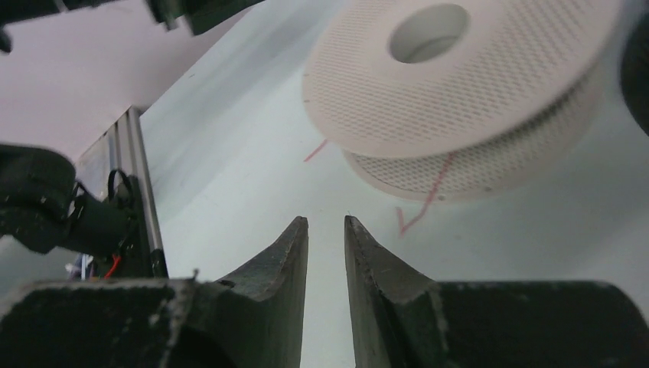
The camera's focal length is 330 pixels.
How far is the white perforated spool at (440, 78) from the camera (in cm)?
21.5
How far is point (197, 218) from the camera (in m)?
0.359
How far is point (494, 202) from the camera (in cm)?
21.4
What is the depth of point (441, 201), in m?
0.232
